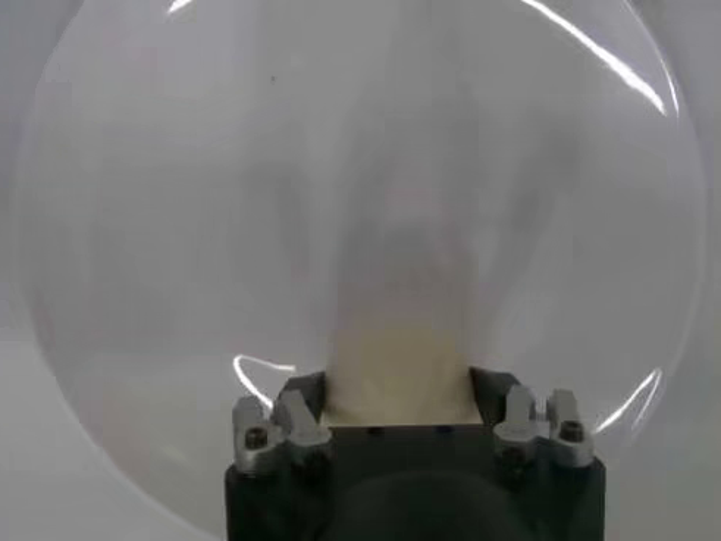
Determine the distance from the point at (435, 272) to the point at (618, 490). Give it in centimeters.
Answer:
Around 15.2 cm, point to point.
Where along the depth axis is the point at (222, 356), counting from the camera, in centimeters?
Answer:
Maybe 24.5 cm.
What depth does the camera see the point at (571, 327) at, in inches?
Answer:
Approximately 9.4 in.
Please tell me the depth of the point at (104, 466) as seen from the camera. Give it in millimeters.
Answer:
Depth: 247 mm.
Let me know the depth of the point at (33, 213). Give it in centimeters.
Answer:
22.5 cm or so.
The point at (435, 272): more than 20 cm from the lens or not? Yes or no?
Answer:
yes
